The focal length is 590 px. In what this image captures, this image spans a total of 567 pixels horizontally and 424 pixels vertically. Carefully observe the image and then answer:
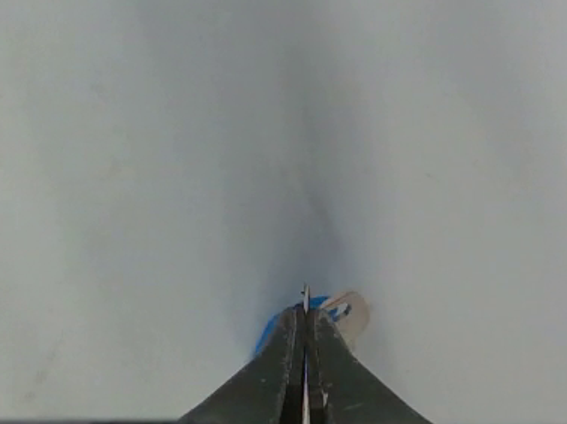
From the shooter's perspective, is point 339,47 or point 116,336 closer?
point 339,47

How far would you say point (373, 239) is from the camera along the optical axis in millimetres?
187

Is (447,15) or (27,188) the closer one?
(447,15)

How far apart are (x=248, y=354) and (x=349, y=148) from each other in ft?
0.251

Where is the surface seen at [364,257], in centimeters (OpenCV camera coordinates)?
(2.6, 1.5, 18.8)

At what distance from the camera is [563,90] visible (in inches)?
6.86

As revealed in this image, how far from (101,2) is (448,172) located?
12.1 cm

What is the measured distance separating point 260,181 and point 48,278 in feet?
0.269

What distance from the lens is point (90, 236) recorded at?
20.1 centimetres

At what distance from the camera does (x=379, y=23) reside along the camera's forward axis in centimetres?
17.9

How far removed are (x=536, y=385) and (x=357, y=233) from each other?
78 mm

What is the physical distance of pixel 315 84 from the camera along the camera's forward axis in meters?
0.184

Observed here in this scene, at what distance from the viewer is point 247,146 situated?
7.46 inches

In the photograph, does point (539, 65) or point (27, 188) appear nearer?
point (539, 65)

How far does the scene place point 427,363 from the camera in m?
0.190

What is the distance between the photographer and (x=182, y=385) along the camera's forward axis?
7.99 inches

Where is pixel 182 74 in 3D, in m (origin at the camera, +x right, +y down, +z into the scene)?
(-0.031, -0.043, 0.190)

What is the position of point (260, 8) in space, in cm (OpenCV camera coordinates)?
(-0.7, -6.2, 18.4)

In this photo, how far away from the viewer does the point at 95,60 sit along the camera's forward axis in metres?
0.193

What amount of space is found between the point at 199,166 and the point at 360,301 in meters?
0.068

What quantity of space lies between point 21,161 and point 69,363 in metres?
0.071
